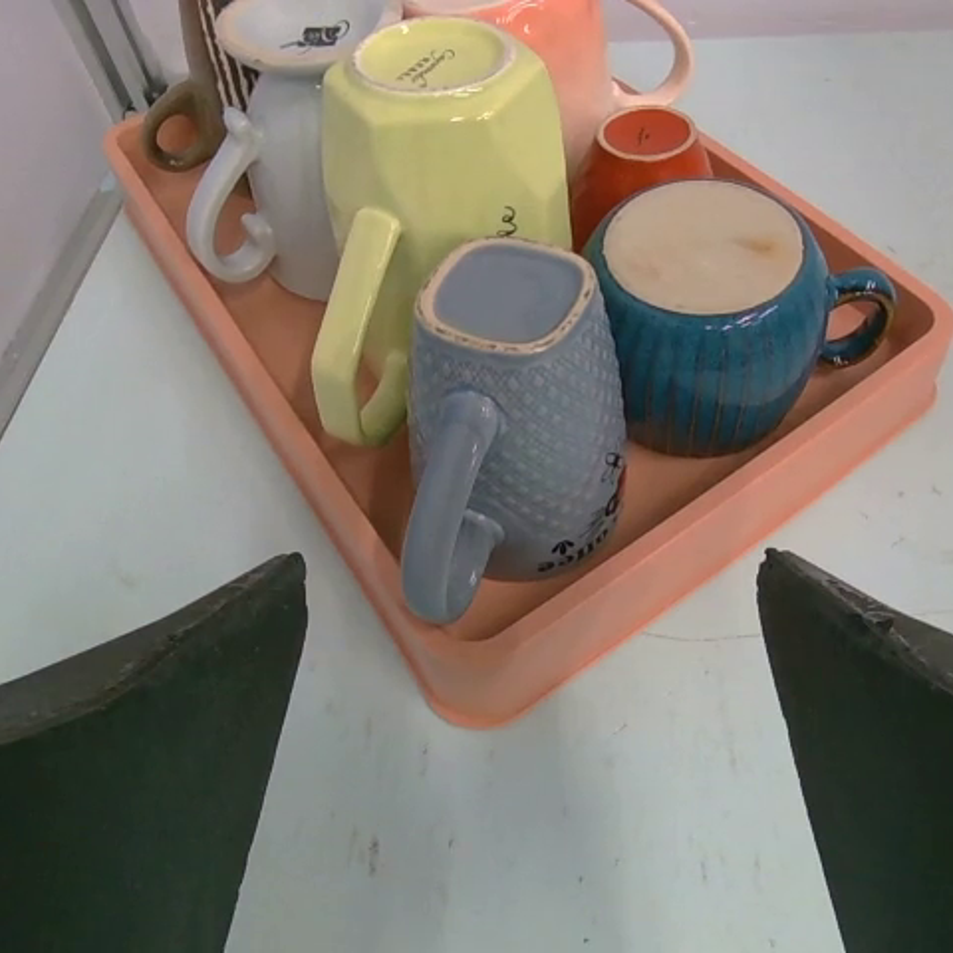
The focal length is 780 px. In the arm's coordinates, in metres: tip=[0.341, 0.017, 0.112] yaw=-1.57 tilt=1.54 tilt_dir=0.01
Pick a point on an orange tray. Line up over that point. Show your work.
Orange tray: at (691, 515)
Going straight down, the gripper lands at: (549, 745)
Offset right in the image ≈ 0.045 m
Offset up in the image ≈ 0.056 m
Image right, in the arm's axes = (cos(yaw), sin(yaw)) = (cos(-1.57), sin(-1.57)) = (0.001, -1.000)
Image up, in the arm's axes = (-sin(yaw), cos(yaw)) = (1.000, 0.001)
Move = offset right * image right + offset up * image up = 0.045 * (0.001, -1.000) + 0.056 * (1.000, 0.001) = (0.056, -0.045) m
Target = tip + move = (0.341, 0.017) + (0.056, -0.045) = (0.397, -0.028) m
Length of the move = sqrt(0.056^2 + (-0.045)^2) = 0.072 m
Lined up before the move (within 0.02 m)? 0.072 >= 0.02, so no
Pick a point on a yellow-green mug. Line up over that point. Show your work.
Yellow-green mug: at (441, 108)
Going straight down, the gripper lands at: (549, 745)
Offset right in the image ≈ -0.023 m
Offset up in the image ≈ 0.133 m
Image right, in the arm's axes = (cos(yaw), sin(yaw)) = (cos(-1.57), sin(-1.57)) = (0.001, -1.000)
Image up, in the arm's axes = (-sin(yaw), cos(yaw)) = (1.000, 0.001)
Move = offset right * image right + offset up * image up = -0.023 * (0.001, -1.000) + 0.133 * (1.000, 0.001) = (0.133, 0.023) m
Target = tip + move = (0.341, 0.017) + (0.133, 0.023) = (0.474, 0.040) m
Length of the move = sqrt(0.133^2 + 0.023^2) = 0.135 m
Lined up before the move (within 0.02 m)? 0.135 >= 0.02, so no
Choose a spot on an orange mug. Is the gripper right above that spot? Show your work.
Orange mug: at (644, 147)
Going straight down, the gripper lands at: (549, 745)
Offset right in the image ≈ 0.041 m
Offset up in the image ≈ 0.197 m
Image right, in the arm's axes = (cos(yaw), sin(yaw)) = (cos(-1.57), sin(-1.57)) = (0.001, -1.000)
Image up, in the arm's axes = (-sin(yaw), cos(yaw)) = (1.000, 0.001)
Move = offset right * image right + offset up * image up = 0.041 * (0.001, -1.000) + 0.197 * (1.000, 0.001) = (0.197, -0.041) m
Target = tip + move = (0.341, 0.017) + (0.197, -0.041) = (0.538, -0.024) m
Length of the move = sqrt(0.197^2 + (-0.041)^2) = 0.201 m
Lined up (within 0.02 m)? 0.201 >= 0.02, so no
